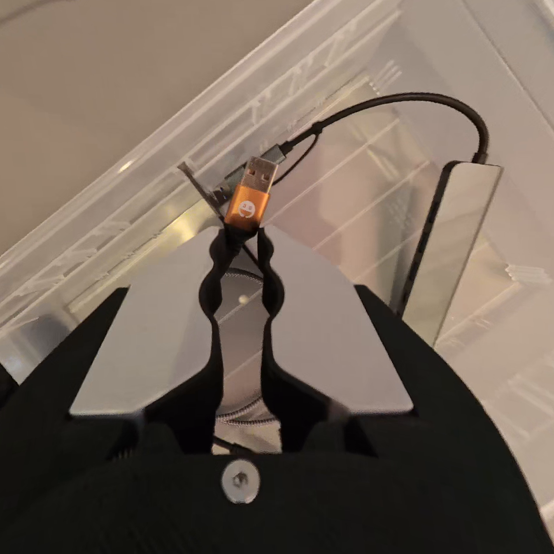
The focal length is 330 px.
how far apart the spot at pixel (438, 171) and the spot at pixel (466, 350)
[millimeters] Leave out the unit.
124

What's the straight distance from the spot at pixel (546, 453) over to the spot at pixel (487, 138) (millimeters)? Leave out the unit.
155

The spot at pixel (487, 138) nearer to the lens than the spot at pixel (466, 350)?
yep

